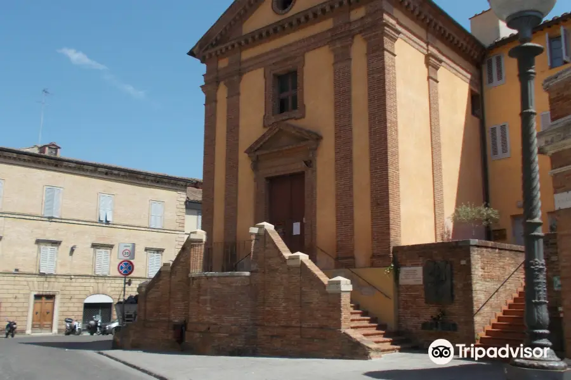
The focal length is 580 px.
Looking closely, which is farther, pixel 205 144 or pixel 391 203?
pixel 205 144

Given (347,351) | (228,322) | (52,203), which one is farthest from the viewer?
(52,203)

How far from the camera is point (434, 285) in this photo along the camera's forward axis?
13664 millimetres

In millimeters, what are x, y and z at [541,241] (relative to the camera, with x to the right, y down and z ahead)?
(3050, 616, 6910)

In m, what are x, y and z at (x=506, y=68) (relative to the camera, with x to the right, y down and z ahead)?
(7.61, -4.18, 19.95)

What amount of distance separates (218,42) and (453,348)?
42.7 feet

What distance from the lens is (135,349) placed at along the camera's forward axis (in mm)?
17328

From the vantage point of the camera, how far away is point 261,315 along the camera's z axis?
14.7 meters

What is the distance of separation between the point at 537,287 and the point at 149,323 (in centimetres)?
1303

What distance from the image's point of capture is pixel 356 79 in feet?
54.5

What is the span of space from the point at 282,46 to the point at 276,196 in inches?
191

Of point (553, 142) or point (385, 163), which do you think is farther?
point (385, 163)

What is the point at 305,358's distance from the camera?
524 inches

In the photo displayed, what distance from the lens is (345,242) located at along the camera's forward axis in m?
15.9

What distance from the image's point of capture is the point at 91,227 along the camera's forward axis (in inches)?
1353

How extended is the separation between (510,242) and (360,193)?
243 inches

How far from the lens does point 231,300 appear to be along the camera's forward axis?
15.2 metres

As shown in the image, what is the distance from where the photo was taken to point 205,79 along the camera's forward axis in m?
20.6

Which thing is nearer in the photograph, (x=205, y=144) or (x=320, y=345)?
(x=320, y=345)

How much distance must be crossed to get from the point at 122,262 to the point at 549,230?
41.7ft

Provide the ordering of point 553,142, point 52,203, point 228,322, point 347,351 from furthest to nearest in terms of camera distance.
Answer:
point 52,203 > point 228,322 > point 347,351 > point 553,142

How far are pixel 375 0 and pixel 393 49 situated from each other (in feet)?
4.82

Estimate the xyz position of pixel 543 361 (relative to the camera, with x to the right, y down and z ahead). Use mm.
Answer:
(2876, 1914, 6469)
